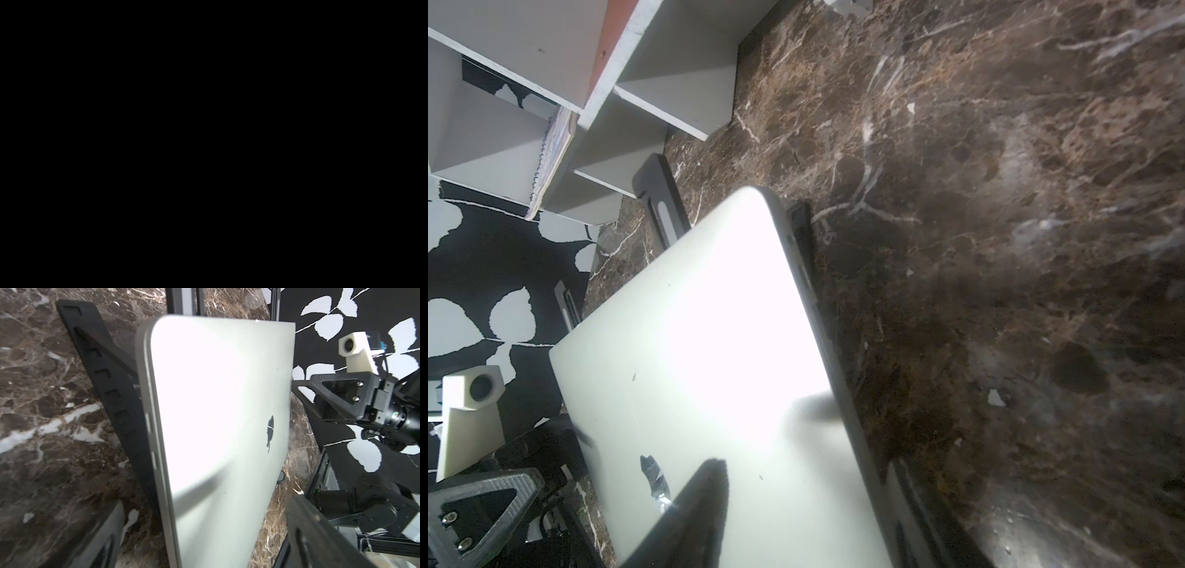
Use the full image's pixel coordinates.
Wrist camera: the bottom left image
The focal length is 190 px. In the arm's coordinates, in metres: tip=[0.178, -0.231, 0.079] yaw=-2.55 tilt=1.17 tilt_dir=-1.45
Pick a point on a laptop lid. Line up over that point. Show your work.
Laptop lid: at (212, 414)
Spot straight below the gripper: (199, 508)
Gap right in the picture ≈ -0.012 m (measured in the arm's xy plane; from this camera angle, the point appears right of the landing spot)
Gap up in the picture ≈ 0.039 m
Picture right, in the arm's axes = (cos(yaw), sin(yaw)) = (cos(-2.55), sin(-2.55)) = (-0.830, -0.558)
Picture up, in the arm's axes = (-sin(yaw), cos(yaw)) = (0.558, -0.830)
Move = gap right × picture right + gap up × picture up = -0.012 × (-0.830, -0.558) + 0.039 × (0.558, -0.830) = (0.032, -0.026) m
Goal = tip + move = (0.178, -0.231) + (0.032, -0.026) = (0.210, -0.257) m
Length of the move = √(0.032² + (-0.026)²) = 0.041 m
Lined up before the move (within 0.02 m)? 0.041 ≥ 0.02, so no
